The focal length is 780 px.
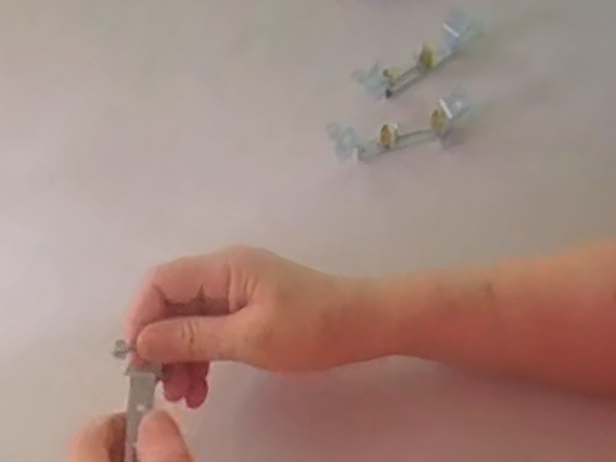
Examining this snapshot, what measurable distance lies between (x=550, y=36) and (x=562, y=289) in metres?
0.28

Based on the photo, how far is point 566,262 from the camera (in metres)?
0.43

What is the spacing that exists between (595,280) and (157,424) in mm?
247

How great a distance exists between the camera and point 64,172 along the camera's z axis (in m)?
0.60

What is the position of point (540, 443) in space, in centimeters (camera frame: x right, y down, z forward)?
(13.4, 12.2, 44.7)

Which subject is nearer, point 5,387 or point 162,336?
point 162,336

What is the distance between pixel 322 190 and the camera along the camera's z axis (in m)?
0.57

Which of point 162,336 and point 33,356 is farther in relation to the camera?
point 33,356

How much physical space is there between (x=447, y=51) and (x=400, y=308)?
274mm

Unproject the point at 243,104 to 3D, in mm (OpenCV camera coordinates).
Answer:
(-47, -92, 576)

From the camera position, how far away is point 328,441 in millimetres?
459

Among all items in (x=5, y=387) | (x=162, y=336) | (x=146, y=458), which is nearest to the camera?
(x=146, y=458)

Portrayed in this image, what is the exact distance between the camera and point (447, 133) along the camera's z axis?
22.77 inches

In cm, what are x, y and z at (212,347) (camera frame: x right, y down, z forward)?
(-5.0, 6.1, 40.5)

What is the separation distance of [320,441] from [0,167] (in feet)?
1.16

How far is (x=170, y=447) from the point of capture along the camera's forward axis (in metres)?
0.38

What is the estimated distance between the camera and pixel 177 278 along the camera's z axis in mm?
419

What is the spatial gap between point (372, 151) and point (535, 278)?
187 millimetres

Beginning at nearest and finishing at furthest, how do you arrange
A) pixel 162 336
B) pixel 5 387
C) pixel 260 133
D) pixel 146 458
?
pixel 146 458 < pixel 162 336 < pixel 5 387 < pixel 260 133

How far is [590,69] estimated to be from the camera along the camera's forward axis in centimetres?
63.4

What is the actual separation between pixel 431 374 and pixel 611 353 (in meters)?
0.10

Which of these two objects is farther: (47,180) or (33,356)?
(47,180)

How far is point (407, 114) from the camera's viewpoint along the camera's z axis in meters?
0.61
